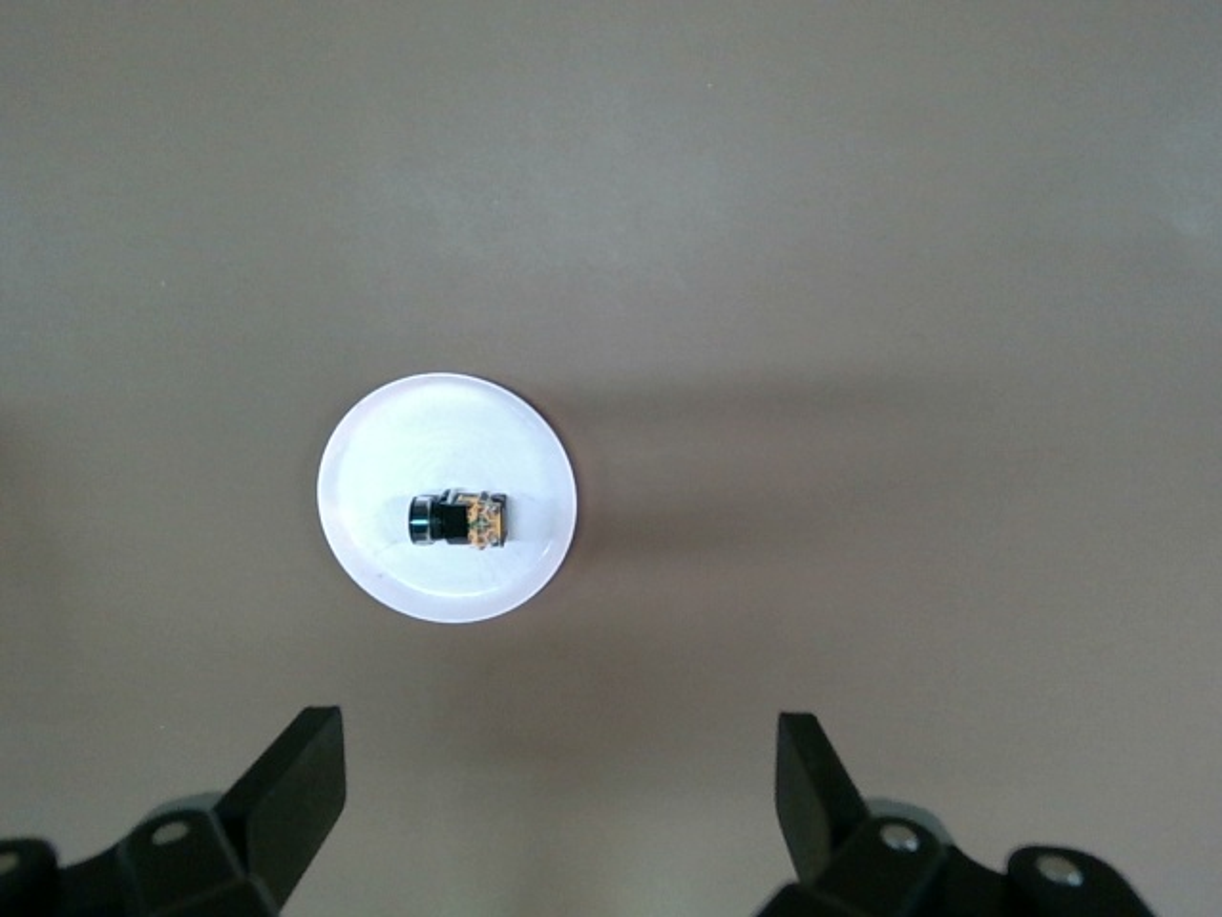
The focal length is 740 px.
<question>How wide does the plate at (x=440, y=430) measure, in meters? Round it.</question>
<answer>About 0.18 m, judging by the image.</answer>
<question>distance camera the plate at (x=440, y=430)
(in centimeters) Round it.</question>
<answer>Depth: 53 cm.</answer>
